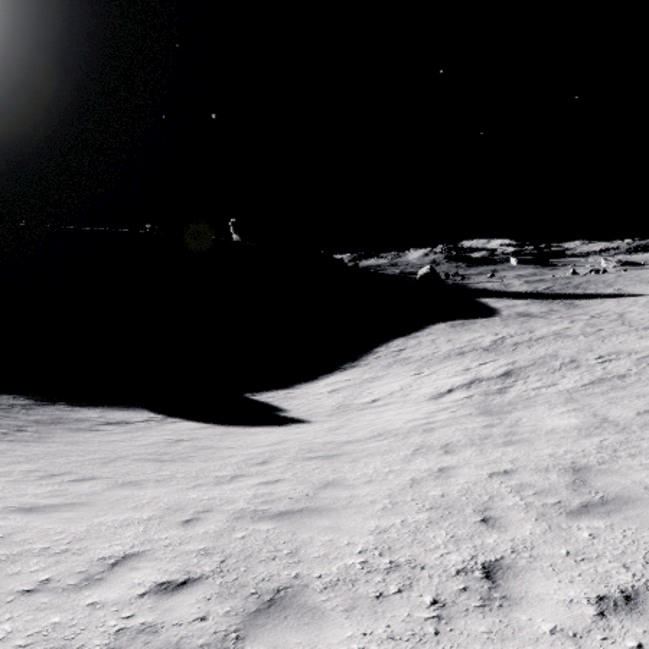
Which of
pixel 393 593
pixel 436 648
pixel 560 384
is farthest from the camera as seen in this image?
pixel 560 384

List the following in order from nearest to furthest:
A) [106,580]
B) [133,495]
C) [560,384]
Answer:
[106,580] → [133,495] → [560,384]

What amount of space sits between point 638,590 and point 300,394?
20.9 metres

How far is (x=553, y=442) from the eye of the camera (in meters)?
10.3

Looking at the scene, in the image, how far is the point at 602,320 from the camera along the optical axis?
34938mm

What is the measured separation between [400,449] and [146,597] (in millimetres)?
7457

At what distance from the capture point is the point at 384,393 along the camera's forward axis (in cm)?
2240

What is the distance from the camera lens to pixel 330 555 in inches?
220

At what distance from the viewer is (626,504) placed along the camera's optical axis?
655cm

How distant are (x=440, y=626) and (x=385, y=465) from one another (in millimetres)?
5866

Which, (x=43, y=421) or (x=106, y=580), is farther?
(x=43, y=421)

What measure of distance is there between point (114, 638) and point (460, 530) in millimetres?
4084

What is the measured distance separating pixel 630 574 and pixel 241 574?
378cm

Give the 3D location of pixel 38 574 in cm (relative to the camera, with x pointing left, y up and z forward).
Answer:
(328, -285, 513)

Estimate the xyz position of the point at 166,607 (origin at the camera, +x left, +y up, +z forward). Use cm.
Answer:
(153, -270, 442)

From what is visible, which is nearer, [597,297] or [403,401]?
[403,401]

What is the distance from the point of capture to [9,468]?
1070 cm

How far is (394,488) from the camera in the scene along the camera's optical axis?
8155mm

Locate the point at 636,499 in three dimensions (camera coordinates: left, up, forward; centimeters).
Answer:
(-406, -229, 668)

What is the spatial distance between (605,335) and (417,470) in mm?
22867

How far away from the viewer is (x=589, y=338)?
27.3 m

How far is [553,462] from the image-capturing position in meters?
8.86

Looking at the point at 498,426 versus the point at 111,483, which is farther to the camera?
the point at 498,426
